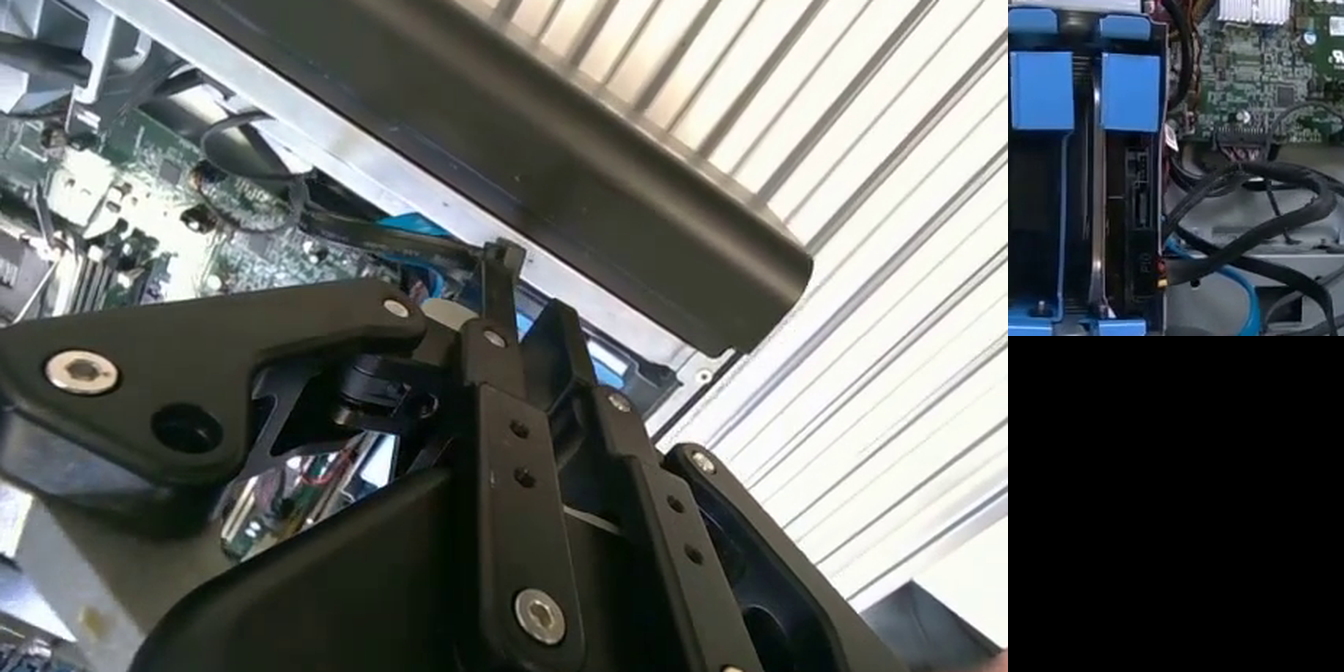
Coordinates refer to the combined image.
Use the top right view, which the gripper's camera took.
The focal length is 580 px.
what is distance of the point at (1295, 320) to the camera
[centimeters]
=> 27 cm
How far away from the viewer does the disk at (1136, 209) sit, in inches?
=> 8 in
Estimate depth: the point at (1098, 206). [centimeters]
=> 20 cm
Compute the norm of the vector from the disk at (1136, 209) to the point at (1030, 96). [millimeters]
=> 53 mm
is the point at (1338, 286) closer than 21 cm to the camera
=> No
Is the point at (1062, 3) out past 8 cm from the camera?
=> Yes
